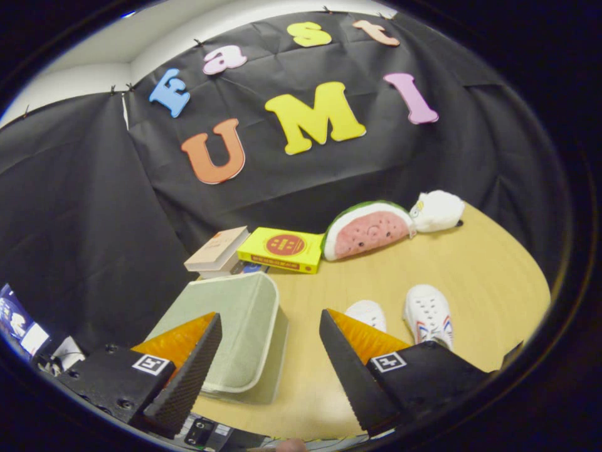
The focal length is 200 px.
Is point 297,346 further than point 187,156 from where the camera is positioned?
No

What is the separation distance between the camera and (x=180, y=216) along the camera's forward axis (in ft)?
3.192

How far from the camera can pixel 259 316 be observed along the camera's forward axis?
0.286m

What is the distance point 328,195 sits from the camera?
2.842 ft

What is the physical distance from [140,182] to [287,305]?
1.015 metres

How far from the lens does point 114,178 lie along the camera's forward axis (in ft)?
2.175

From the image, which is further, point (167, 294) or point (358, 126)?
point (167, 294)

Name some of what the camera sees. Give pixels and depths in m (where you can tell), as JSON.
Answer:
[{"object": "yellow book", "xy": [281, 249], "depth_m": 0.635}, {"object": "storage box", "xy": [234, 326], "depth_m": 0.242}, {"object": "white fluffy plush", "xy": [438, 211], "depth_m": 0.514}, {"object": "wooden desk", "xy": [466, 276]}, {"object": "tan book", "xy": [217, 250], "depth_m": 0.664}, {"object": "watermelon-slice plush", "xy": [366, 230], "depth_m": 0.575}]

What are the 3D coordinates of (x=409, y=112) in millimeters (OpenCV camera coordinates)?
(496, -559, 640)

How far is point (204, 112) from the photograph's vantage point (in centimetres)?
78.1

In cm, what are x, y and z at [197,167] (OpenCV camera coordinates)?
(-51.1, -34.4, 89.1)

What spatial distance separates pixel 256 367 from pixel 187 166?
41.23 inches

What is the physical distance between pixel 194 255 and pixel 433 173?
1088 millimetres

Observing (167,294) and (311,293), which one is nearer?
(311,293)

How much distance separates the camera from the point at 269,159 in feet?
2.781

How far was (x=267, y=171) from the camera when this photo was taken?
2.846ft

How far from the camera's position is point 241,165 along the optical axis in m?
0.870

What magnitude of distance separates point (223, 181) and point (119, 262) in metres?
0.692
